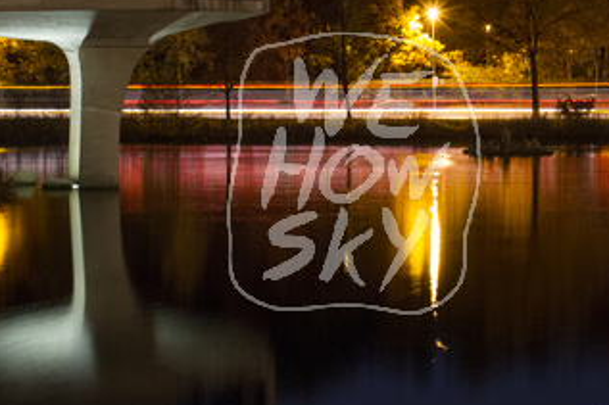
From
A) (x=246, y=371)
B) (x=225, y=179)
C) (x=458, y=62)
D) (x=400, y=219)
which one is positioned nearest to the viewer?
(x=246, y=371)

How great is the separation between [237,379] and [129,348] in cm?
197

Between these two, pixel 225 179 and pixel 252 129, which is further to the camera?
pixel 252 129

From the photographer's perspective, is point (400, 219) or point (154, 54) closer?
point (400, 219)

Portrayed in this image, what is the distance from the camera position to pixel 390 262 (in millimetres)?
20083

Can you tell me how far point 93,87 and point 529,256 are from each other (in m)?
16.6

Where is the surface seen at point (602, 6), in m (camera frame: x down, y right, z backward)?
(-10.24, 15.56, -62.21)

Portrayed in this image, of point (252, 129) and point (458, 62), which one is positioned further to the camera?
point (458, 62)

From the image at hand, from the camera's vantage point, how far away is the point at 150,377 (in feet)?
41.8

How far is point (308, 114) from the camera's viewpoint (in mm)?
67068

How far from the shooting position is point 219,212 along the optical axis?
90.9 feet

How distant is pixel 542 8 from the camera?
60699mm

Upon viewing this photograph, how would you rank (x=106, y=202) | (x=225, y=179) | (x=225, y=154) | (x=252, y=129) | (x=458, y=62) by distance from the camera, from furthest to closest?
(x=458, y=62) → (x=252, y=129) → (x=225, y=154) → (x=225, y=179) → (x=106, y=202)

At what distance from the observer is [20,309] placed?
1653 cm

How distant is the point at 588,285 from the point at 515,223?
278 inches

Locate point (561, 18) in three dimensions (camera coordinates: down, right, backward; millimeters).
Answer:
(-9413, 13142, -60857)

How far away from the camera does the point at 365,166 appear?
42.6 m

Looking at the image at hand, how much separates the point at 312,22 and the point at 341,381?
66.2 m

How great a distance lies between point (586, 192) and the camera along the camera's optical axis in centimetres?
3097

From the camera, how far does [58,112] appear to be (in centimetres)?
6518

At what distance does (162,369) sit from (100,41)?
837 inches

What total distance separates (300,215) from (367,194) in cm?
493

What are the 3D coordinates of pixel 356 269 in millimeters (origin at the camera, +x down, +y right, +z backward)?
(1086, 842, -19500)
